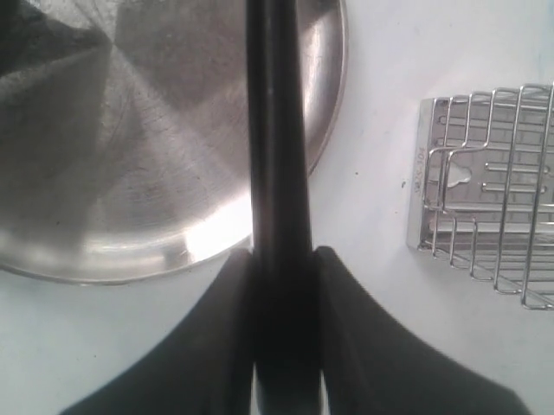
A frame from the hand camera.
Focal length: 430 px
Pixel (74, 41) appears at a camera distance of 0.228m.
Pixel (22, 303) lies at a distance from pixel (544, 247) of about 0.345m.
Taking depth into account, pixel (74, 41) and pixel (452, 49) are 0.235m apart.
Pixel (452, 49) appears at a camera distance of 0.291m.
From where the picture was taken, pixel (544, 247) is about 0.317m away.
